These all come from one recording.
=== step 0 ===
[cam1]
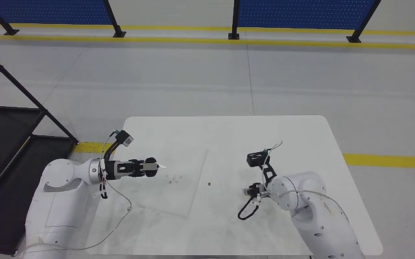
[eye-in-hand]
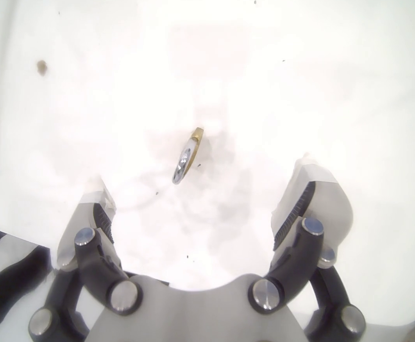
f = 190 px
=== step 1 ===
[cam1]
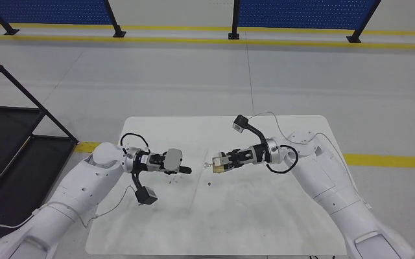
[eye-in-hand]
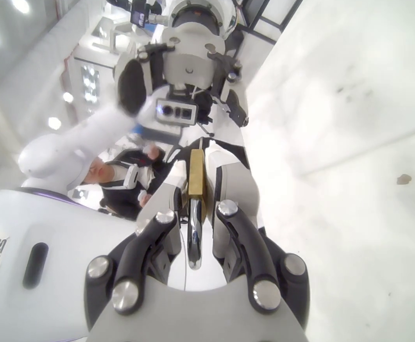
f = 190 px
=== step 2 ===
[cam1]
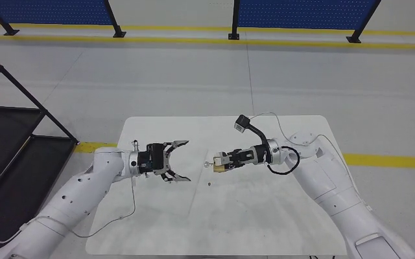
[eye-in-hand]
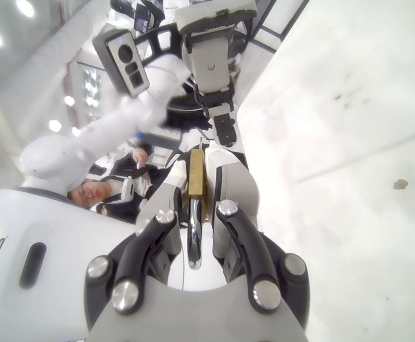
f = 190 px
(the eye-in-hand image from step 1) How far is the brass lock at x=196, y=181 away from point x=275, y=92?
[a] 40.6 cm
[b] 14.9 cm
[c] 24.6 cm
[a] 40.6 cm

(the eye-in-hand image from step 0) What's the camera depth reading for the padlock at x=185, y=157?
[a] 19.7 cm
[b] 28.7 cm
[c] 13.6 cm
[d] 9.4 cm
[c] 13.6 cm

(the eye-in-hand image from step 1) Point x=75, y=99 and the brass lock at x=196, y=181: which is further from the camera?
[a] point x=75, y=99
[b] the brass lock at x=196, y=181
[a] point x=75, y=99

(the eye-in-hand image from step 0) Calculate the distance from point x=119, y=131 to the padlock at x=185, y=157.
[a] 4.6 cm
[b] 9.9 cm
[b] 9.9 cm

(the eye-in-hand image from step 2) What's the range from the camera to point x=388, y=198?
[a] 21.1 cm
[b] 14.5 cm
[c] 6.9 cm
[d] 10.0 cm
[a] 21.1 cm

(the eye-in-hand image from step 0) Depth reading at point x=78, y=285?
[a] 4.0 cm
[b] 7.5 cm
[b] 7.5 cm

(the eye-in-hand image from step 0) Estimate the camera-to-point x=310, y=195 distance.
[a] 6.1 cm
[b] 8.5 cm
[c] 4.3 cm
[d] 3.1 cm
[b] 8.5 cm

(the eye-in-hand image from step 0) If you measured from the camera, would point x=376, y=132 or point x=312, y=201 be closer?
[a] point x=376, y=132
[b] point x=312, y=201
[b] point x=312, y=201

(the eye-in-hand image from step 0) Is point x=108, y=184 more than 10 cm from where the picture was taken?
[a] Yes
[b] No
[a] Yes

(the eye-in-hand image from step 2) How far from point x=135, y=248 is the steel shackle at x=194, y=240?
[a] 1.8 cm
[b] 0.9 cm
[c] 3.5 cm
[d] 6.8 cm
[c] 3.5 cm

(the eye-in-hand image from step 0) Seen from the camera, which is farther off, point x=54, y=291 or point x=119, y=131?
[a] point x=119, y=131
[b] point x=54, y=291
[a] point x=119, y=131

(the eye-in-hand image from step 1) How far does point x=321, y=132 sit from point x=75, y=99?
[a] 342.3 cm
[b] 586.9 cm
[b] 586.9 cm

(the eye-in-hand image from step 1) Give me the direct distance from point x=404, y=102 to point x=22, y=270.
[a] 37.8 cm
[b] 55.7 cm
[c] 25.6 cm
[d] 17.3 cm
[b] 55.7 cm

